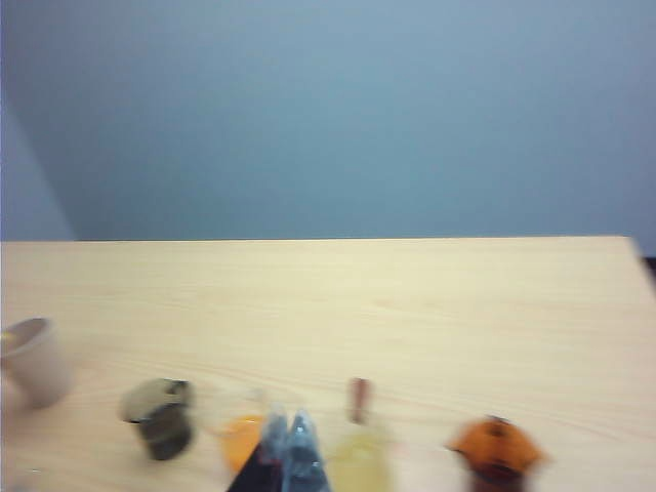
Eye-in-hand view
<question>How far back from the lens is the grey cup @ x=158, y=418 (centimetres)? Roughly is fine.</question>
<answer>roughly 46 centimetres</answer>
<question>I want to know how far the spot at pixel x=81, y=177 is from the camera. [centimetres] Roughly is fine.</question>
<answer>roughly 206 centimetres</answer>
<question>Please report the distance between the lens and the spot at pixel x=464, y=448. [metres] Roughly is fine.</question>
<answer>roughly 0.37 metres</answer>
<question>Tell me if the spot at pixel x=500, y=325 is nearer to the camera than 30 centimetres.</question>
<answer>no</answer>
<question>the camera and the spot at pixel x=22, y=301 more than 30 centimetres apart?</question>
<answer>yes</answer>
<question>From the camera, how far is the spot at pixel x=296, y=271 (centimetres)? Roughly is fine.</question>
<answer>roughly 78 centimetres</answer>
